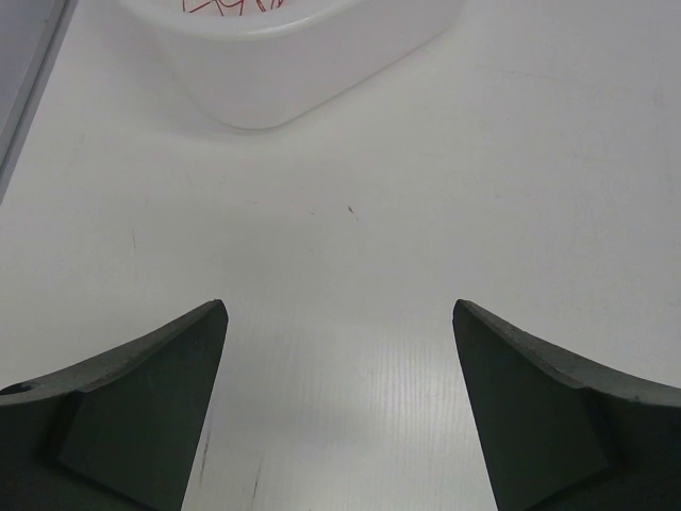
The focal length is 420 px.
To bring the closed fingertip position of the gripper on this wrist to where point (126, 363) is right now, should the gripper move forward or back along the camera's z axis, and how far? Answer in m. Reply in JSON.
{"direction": "back", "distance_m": 0.061}

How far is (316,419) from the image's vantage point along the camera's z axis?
0.32m

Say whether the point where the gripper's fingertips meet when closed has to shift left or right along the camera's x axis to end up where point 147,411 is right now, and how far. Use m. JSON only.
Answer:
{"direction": "left", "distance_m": 0.038}

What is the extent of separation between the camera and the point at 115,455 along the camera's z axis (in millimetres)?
80

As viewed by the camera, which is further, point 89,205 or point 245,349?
point 89,205

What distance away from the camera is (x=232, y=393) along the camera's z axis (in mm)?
324

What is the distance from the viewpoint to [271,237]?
0.36 meters

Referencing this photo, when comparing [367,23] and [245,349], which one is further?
[245,349]

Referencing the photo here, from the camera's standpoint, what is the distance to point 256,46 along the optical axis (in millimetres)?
252

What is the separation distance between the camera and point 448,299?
346 mm

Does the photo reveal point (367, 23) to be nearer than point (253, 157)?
Yes

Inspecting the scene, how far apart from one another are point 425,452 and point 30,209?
1.264 ft

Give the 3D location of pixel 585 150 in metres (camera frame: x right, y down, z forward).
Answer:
(0.246, -0.111, 0.383)

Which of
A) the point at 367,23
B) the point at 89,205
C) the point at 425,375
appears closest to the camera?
the point at 367,23

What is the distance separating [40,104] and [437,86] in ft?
1.23

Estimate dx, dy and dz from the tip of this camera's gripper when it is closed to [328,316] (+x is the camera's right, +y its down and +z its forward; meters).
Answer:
(0.001, 0.024, 0.191)

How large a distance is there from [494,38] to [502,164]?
0.14m

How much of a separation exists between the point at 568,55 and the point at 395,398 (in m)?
0.38

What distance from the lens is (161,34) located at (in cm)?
25.0

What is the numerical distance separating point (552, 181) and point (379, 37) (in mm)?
203

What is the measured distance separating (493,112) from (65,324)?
0.42m

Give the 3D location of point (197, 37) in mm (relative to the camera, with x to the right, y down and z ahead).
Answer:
(-76, -134, 241)

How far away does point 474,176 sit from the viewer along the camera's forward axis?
37.5cm

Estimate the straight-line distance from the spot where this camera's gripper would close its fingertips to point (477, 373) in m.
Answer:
0.06

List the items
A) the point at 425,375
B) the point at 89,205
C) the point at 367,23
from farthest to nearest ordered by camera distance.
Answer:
the point at 89,205 → the point at 425,375 → the point at 367,23

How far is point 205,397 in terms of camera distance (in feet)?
0.42

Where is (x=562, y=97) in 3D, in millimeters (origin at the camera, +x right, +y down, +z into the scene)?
(232, -167, 397)
